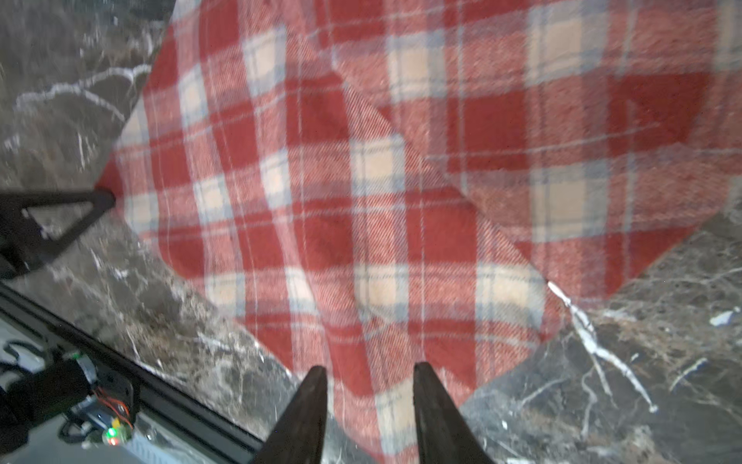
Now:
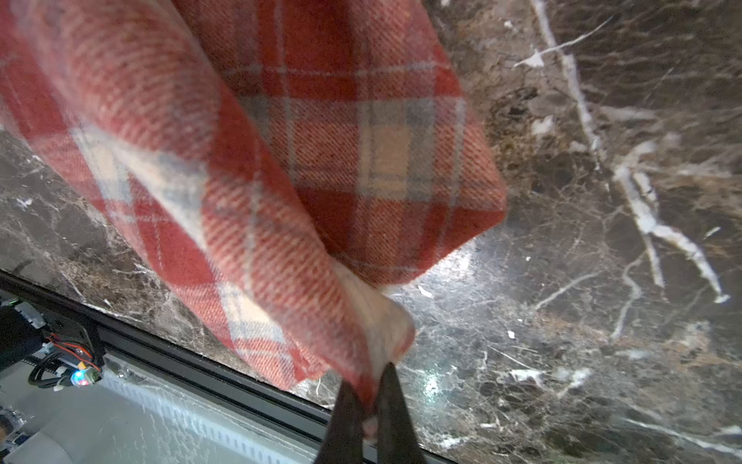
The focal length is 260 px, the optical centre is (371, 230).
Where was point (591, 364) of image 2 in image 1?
[569, 457]
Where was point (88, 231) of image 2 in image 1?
[166, 302]
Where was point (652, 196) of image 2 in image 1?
[590, 328]
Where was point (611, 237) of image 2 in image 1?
[568, 353]
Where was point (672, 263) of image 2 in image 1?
[613, 377]
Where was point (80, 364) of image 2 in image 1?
[114, 421]
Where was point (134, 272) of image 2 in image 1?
[194, 339]
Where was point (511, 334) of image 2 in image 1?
[505, 425]
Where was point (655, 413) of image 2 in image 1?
out of view
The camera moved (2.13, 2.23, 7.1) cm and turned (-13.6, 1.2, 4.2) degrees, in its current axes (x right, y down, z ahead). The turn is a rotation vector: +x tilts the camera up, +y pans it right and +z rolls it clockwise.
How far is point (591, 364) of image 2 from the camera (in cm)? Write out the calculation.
Match in image 1: (569, 457)
Lens distortion: small, but non-square pixels can throw off triangulation
Depth: about 15.4 cm
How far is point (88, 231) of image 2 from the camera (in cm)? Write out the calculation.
Match in image 1: (166, 302)
Lens distortion: small
Corrected for the turn = (166, 302) rotated by (13.6, -1.2, -4.2) degrees = (170, 254)
Shift in x = 170 - 88 = 82 px
Pixels from centre = 170 - 371 = -201 px
Depth = (focal length * move right - pixels from centre * move ahead) / shift = (260 * 2.13 - (-201) * 7.1) / 82 = (553.8 - (-1427.1)) / 82 = 1980.9 / 82 = 24.2 cm
